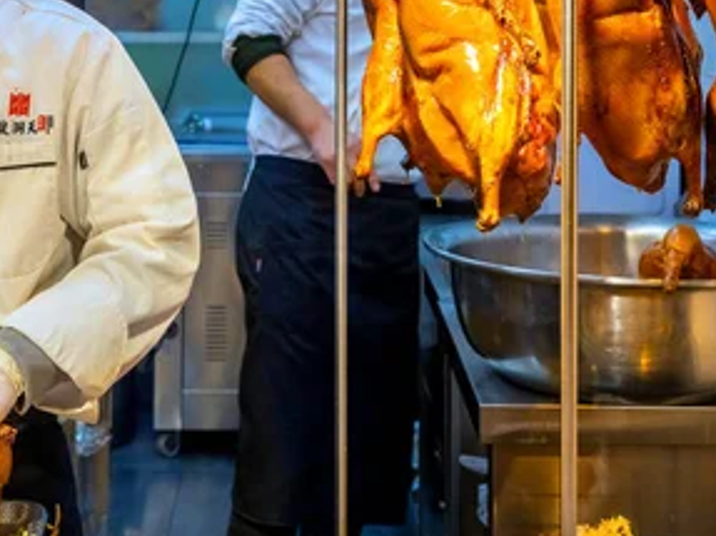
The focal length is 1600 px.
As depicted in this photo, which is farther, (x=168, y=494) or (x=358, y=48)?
(x=168, y=494)

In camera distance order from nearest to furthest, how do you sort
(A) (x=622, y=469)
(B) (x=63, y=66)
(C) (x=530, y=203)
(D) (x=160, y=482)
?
(C) (x=530, y=203)
(B) (x=63, y=66)
(A) (x=622, y=469)
(D) (x=160, y=482)

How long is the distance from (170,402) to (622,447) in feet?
4.65

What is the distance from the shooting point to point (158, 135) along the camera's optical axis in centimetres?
207

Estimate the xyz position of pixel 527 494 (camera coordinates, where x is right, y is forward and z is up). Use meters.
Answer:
(0.25, 2.46, -0.34)

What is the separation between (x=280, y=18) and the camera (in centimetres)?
313

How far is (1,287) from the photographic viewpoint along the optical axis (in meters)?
2.01

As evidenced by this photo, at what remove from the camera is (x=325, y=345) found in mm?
3201

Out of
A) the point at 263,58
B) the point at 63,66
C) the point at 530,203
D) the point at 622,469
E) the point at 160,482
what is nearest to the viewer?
the point at 530,203

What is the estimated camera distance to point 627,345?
7.65 ft

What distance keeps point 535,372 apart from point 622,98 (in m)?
0.94

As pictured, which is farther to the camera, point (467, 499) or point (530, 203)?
point (467, 499)

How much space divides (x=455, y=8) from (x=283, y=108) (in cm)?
169

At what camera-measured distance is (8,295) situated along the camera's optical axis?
6.61ft

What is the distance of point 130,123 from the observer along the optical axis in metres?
2.04

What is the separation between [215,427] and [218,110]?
2.48 ft

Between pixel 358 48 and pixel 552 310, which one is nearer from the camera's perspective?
pixel 552 310

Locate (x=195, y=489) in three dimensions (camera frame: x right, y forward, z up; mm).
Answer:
(-384, 3793, -525)

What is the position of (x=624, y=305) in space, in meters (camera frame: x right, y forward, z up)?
(0.37, 2.29, -0.05)

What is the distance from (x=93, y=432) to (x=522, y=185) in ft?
5.52

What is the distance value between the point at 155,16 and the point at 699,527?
4.76ft

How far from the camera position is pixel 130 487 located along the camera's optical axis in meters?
3.77

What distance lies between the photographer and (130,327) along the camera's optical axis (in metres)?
1.98
